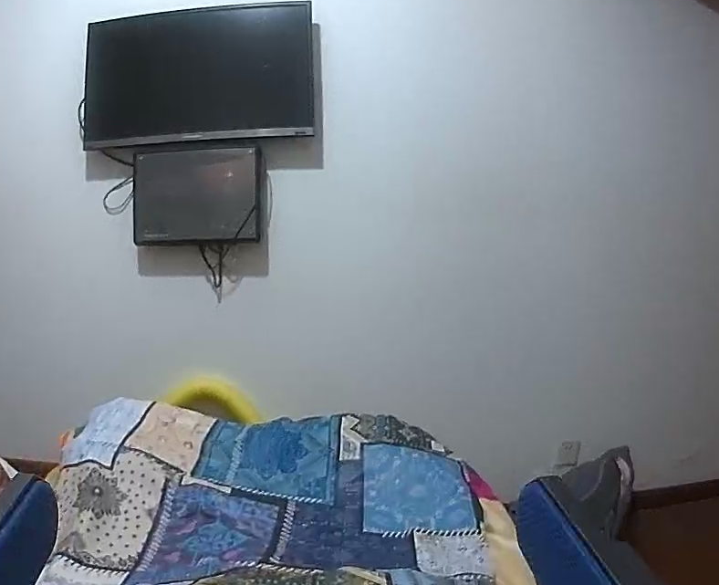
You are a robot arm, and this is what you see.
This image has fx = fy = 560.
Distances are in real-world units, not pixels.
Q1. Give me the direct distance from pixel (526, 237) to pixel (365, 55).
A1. 0.76m

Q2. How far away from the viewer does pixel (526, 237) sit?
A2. 1.73m

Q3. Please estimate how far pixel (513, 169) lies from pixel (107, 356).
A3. 1.44m

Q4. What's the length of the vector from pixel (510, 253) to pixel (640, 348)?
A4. 0.60m

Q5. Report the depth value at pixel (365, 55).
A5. 1.66m

